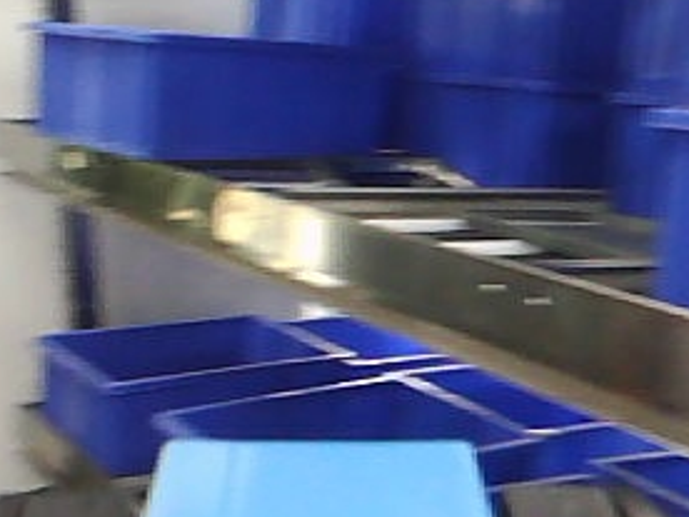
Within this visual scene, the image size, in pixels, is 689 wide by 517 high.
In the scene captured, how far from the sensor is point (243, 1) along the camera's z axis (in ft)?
8.831

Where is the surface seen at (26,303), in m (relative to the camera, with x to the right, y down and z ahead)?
(-0.676, 0.096, 2.616)

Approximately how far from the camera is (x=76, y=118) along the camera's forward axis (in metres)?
1.995

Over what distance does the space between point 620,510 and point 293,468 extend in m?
0.029

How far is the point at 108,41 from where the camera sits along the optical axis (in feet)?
6.180

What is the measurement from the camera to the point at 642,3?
1.443 metres

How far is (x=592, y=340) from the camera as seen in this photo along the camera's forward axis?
2.998 ft

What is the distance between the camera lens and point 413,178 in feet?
6.806

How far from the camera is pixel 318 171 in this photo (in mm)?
2066

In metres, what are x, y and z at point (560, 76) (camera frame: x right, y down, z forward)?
(0.329, -0.279, 1.909)

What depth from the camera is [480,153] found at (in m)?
2.023

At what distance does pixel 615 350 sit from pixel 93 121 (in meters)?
1.243

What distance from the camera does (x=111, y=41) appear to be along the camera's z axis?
188.1 centimetres

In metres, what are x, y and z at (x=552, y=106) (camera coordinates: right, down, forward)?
(0.317, -0.233, 1.908)
